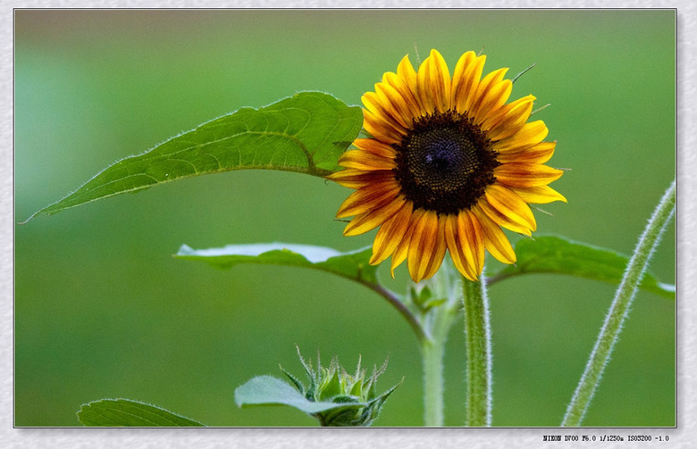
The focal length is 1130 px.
> What is the depth value of the flower disc florets?
A: 7 cm
B: 51 cm
C: 14 cm
D: 27 cm
B
> what is distance between the green leaf at <237, 148> and the hairy stem at <620, 309>
A: 18 cm
B: 11 cm
A
> How far off is the flower disc florets at <444, 162> from pixel <215, 77>?
A: 16 cm
B: 27 cm
B
> Tell me the distance from the camera to the hairy stem at <620, 309>.
A: 31 cm
B: 19 cm
C: 12 cm
D: 49 cm
D
> how far between pixel <153, 122> and pixel <541, 353>
A: 62 cm
B: 7 cm
C: 29 cm
D: 14 cm
C
